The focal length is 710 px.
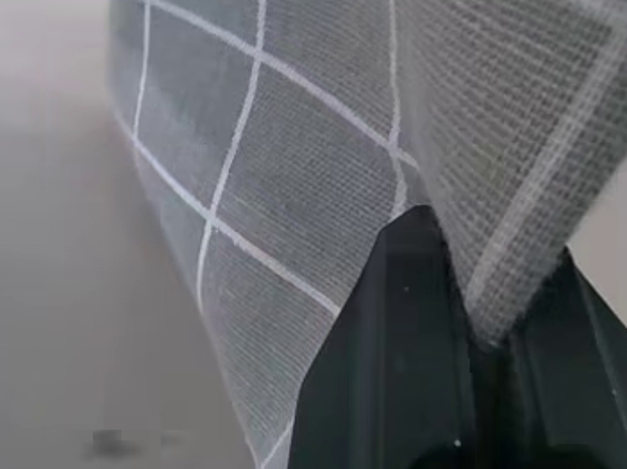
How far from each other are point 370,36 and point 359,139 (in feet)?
0.054

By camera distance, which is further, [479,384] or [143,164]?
[143,164]

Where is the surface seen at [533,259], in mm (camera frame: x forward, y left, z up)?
(65, -21, -2)

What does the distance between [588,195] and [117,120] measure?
0.202 meters

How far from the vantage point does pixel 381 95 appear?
0.107 meters

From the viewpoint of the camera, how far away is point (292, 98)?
12.7 centimetres

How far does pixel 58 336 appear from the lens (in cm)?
16.3

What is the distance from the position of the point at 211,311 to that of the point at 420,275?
0.100 m

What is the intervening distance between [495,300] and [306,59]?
0.069 m

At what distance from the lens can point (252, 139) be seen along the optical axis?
0.455 ft

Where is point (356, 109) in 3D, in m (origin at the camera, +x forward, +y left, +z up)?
(0.113, -0.007, 0.020)

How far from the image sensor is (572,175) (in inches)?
2.44

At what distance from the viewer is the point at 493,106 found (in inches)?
2.63

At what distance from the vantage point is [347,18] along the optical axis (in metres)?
0.111

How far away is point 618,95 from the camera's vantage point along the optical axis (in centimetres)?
5.9

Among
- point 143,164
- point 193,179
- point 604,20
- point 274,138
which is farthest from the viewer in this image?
point 143,164

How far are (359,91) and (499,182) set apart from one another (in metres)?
0.049

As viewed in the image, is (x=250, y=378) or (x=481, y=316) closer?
(x=481, y=316)

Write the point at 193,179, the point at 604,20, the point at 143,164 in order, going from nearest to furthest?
1. the point at 604,20
2. the point at 193,179
3. the point at 143,164

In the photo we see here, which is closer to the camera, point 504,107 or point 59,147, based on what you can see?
point 504,107

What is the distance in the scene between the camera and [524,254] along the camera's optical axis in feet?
0.214

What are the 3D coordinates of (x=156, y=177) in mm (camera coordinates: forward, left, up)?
(192, 41, 15)
